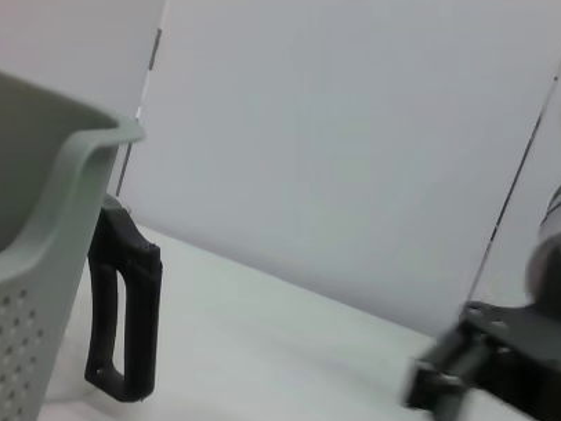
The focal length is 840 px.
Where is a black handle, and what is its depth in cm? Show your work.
Location: (120, 249)
Endpoints: (122, 400), (127, 211)
Span in pixels = √((127 − 122)² + (400 − 211)²) = 189 px
Physical span ≈ 10.8 cm
Distance = focal length × physical span ÷ span in pixels = 840 × 10.8 ÷ 189 = 48.0 cm
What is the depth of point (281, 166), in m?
0.890
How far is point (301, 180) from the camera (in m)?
0.888
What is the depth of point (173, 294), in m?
0.740
